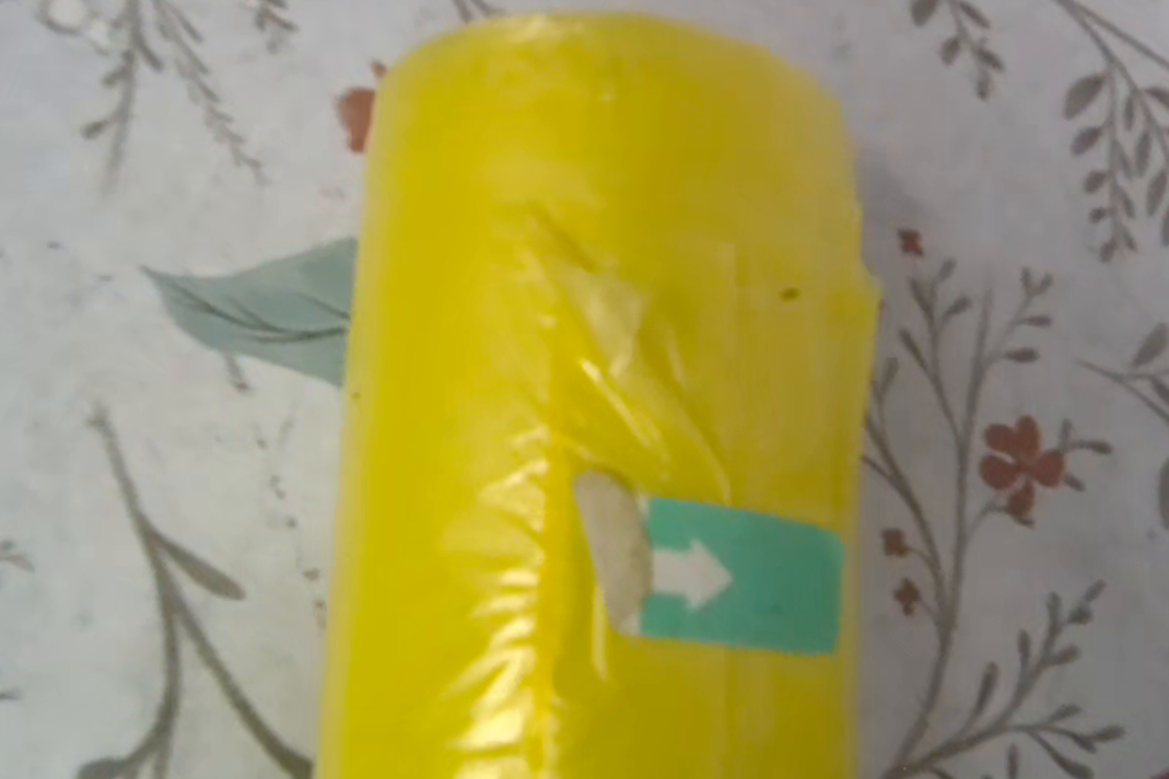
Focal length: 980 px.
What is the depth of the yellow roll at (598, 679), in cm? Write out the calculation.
True size ≈ 4.6 cm
Opposite edges: (328, 674), (852, 684)
Apparent size = √((852 - 328)² + (684 - 674)²) = 524 px
Depth = focal length · true size / apparent size = 980 · 4.6 / 524 = 8.6 cm
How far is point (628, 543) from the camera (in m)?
0.08
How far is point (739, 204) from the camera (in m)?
0.09
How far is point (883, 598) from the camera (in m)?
0.13
